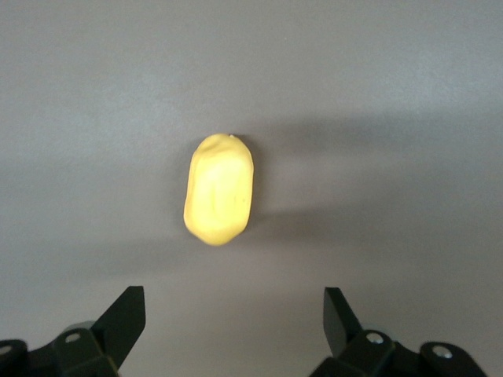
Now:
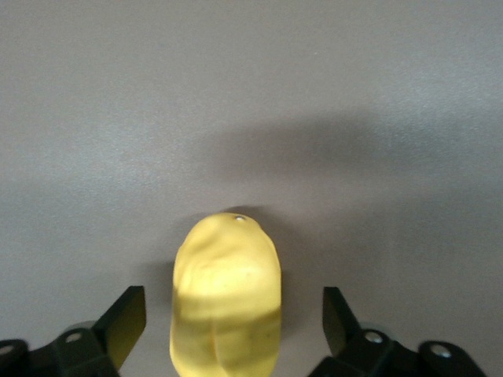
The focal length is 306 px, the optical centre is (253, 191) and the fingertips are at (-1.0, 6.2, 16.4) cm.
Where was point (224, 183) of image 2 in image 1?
[222, 118]
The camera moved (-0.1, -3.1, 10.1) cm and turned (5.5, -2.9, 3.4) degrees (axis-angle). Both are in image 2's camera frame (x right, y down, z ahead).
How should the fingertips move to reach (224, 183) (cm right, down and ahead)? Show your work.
In image 1: (222, 118)
Lens distortion: small
Corrected for the turn = (222, 118) rotated by (-5.5, 2.9, -3.4) degrees = (235, 150)
Parallax in y = 150 - 183 = -33 px
Pixels from centre = 150 - 191 = -41 px
Depth = (focal length · move down - pixels from centre · move ahead) / parallax = (306 · (-3.1) - (-41) · 10.1) / (-33) = (-948.6 - (-414.1)) / (-33) = -534.5 / (-33) = 16.2 cm
Right of the camera = (x - centre x) · depth / focal length = (224 - 253) · 16.2 / 306 = -1.5 cm
Down from the camera = (y - centre y) · depth / focal length = (183 - 191) · 16.2 / 306 = -0.4 cm
From the fingertips = (right, down, depth) - fingertips = (-1.5, -0.4, 16.2) - (-1.0, 6.2, 16.4) = (-0.5, -6.6, -0.2) cm
If I closed now, would that point be between the fingertips? no
